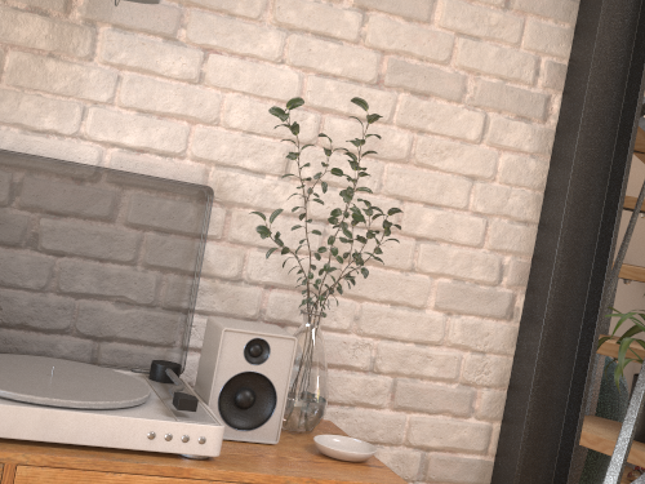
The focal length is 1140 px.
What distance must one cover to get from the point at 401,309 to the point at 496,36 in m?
0.60

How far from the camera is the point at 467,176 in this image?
2356 mm

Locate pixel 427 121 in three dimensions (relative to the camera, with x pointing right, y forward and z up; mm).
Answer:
(215, 2315, 245)

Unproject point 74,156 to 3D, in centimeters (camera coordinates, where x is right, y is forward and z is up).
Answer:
(-45, 211, 16)

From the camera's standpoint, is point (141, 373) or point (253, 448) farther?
point (141, 373)

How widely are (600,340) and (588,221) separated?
1.01 metres

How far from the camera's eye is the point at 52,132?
209 cm

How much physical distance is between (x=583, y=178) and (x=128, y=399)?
109 cm

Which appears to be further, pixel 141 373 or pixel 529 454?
pixel 529 454

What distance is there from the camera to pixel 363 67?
2.26 m

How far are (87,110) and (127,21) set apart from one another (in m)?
0.18

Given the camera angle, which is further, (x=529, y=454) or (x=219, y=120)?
(x=529, y=454)

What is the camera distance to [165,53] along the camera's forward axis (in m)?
2.14

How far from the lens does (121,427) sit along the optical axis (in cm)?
176

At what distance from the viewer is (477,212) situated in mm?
2372

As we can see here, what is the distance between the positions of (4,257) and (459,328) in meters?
0.92

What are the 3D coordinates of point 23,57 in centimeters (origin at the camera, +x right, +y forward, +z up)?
(-53, 206, 33)

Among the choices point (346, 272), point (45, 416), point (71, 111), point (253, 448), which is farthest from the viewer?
point (346, 272)

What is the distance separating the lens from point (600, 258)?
2.40 m

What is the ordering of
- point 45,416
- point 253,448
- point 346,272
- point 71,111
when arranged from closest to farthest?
1. point 45,416
2. point 253,448
3. point 71,111
4. point 346,272

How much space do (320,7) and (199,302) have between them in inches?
24.4

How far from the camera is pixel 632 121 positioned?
7.74 ft

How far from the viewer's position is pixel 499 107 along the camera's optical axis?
7.75 ft
